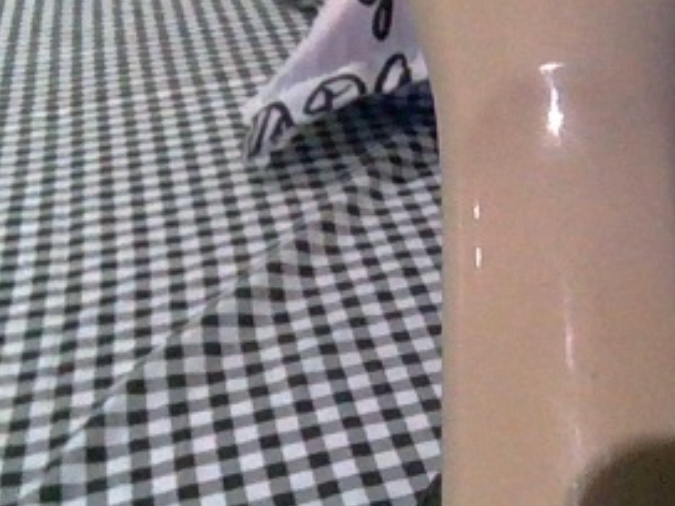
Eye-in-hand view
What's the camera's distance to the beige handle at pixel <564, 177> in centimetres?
From the look of it, the beige handle at pixel <564, 177> is 8.1 cm from the camera.
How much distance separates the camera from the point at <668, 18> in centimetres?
The scene depth at the point at <668, 18> is 8.8 cm.
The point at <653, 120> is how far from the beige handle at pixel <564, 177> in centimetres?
Measured in 3D, the distance from the beige handle at pixel <564, 177> to the point at <653, 120> is 1.0 cm.
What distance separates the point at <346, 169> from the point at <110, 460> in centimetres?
Between the point at <346, 169> and the point at <110, 460>, the distance is 31.6 cm.
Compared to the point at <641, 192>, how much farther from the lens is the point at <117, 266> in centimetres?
Subtracting the depth of the point at <641, 192> from that of the point at <117, 266> gives 58.6 cm.
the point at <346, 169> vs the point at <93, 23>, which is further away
Comparing the point at <93, 23> and the point at <346, 169>, the more distant object is the point at <93, 23>.
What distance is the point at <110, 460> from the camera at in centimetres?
The point at <110, 460> lies at roughly 50.4 cm from the camera.
